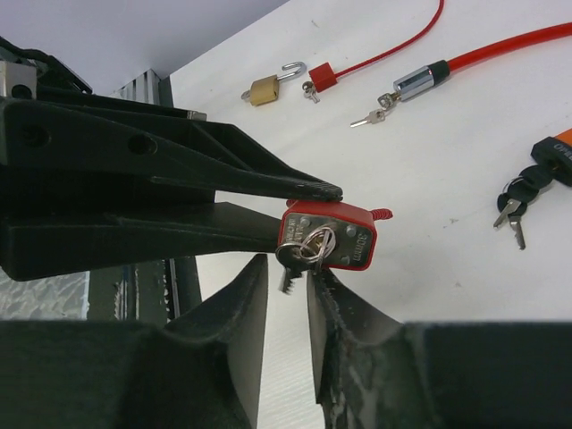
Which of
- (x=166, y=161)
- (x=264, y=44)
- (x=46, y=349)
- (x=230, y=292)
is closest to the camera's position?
(x=46, y=349)

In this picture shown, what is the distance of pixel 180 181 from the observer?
5.27 inches

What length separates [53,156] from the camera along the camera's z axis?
0.376 feet

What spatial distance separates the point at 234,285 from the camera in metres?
0.104

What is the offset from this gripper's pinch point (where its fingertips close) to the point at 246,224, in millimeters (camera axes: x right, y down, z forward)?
(-18, -16, 6)

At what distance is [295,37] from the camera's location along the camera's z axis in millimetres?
586

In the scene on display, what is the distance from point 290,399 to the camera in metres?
0.295

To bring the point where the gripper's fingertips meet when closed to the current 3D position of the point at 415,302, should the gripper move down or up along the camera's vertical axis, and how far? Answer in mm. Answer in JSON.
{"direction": "down", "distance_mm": 52}

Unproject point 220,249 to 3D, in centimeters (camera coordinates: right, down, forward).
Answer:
(-2.8, 1.3, 14.4)

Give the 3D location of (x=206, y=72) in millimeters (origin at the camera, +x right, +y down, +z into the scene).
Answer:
(-155, -272, 650)

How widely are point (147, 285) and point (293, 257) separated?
1.177 ft

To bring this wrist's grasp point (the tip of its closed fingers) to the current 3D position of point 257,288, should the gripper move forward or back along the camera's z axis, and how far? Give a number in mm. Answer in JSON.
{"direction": "back", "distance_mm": 47}

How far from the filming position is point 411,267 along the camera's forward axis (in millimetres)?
311

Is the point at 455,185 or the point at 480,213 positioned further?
the point at 455,185

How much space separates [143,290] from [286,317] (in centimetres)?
19.8

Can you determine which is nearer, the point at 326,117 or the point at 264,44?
the point at 326,117

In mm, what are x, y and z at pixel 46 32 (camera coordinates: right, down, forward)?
(-457, -349, 650)

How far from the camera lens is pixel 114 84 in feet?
2.475

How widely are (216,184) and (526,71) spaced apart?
0.392 metres

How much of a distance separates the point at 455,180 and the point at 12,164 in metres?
0.338

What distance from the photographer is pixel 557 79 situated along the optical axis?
1.143 ft

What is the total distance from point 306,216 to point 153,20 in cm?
73.8

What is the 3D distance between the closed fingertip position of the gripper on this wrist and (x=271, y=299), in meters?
0.212

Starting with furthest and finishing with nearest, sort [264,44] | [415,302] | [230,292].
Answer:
1. [264,44]
2. [415,302]
3. [230,292]

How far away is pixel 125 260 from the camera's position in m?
0.137

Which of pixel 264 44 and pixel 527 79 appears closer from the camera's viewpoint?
pixel 527 79

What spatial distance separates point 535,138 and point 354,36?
309mm
